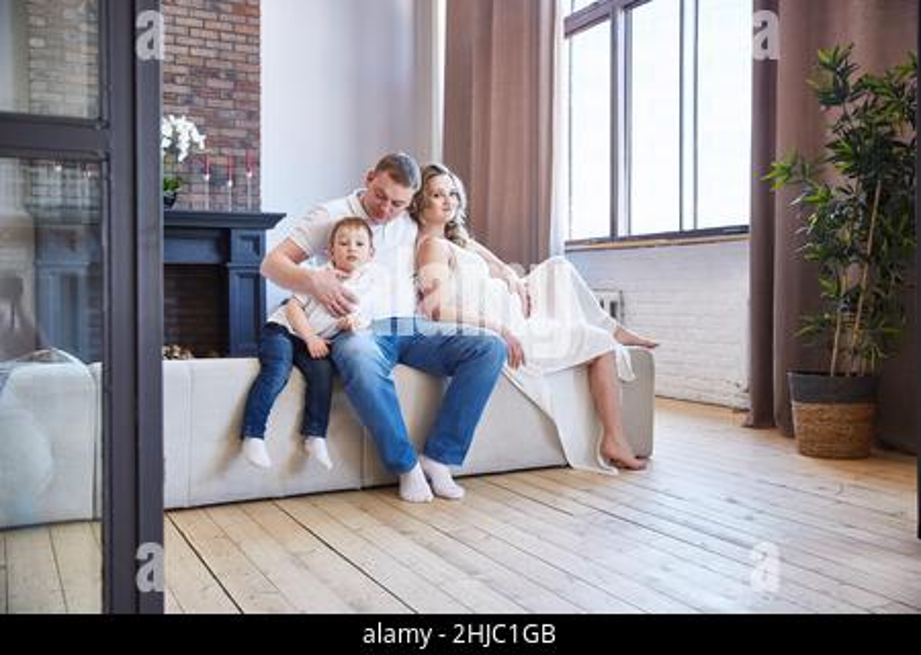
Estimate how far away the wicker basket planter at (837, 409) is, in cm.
285.0
